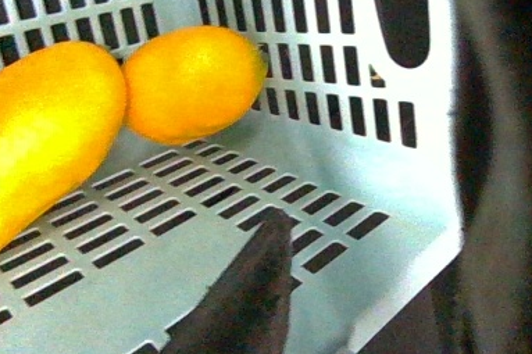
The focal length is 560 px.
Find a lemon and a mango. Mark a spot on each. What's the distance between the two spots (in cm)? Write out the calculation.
Lemon: at (190, 81), depth ~ 29.7 cm
Mango: at (4, 153), depth ~ 24.2 cm
Offset in the image plane ~ 7.7 cm
Depth offset = 29.7 - 24.2 = 5.5 cm
Distance = sqrt(offset in the image plane**2 + depth offset**2) = sqrt(7.7**2 + 5.5**2) = 9.5 cm
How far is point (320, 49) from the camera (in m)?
0.297
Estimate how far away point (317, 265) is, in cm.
24.9
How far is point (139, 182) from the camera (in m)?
0.318
